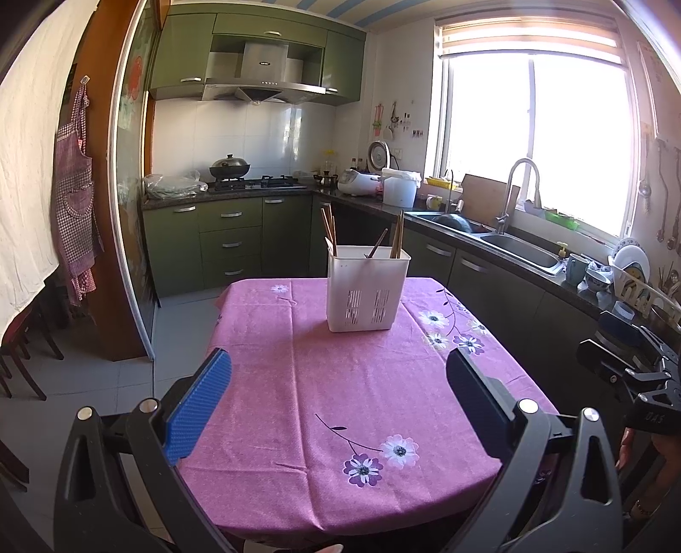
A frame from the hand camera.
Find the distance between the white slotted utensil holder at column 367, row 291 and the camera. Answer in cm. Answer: Somewhere near 46.6 centimeters.
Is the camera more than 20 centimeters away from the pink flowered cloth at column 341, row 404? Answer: yep
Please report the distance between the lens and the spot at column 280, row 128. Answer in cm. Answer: Its depth is about 207.1 centimeters.
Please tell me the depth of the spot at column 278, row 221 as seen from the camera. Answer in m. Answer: Roughly 1.894 meters.
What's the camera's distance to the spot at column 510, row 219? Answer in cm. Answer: Looks like 116.2 centimeters.
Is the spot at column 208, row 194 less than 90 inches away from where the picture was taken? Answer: yep
